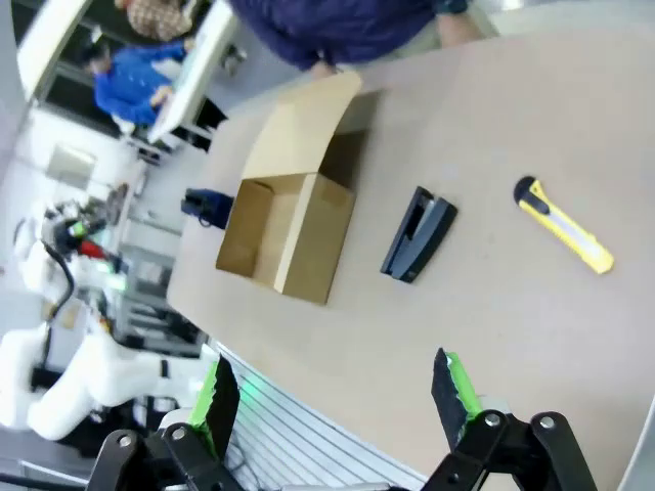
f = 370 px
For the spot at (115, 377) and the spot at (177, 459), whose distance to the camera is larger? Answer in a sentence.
Of the spot at (115, 377) and the spot at (177, 459), the more remote from the camera is the spot at (115, 377).
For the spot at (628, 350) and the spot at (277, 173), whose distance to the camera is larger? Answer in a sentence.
Of the spot at (628, 350) and the spot at (277, 173), the more remote from the camera is the spot at (277, 173).
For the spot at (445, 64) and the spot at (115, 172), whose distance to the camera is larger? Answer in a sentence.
Of the spot at (445, 64) and the spot at (115, 172), the more remote from the camera is the spot at (115, 172).
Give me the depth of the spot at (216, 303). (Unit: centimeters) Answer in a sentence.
Seen from the camera, the spot at (216, 303) lies at a depth of 84.2 cm.
